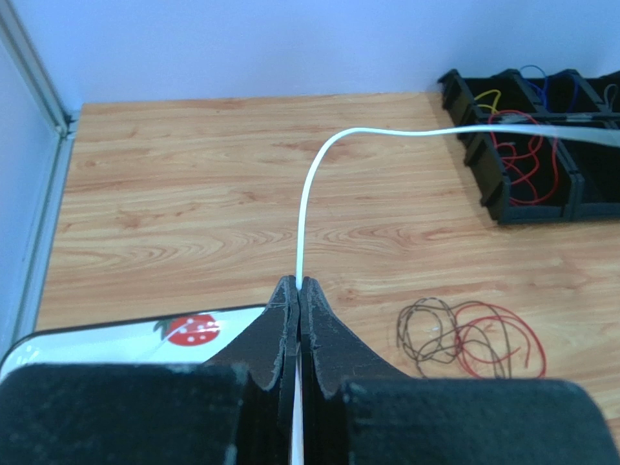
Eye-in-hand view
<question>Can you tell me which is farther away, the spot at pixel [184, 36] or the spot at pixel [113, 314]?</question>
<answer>the spot at pixel [184, 36]</answer>
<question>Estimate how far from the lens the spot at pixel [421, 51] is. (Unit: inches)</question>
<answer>30.7 inches</answer>
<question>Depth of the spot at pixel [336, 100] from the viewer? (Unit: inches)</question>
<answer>32.3 inches</answer>
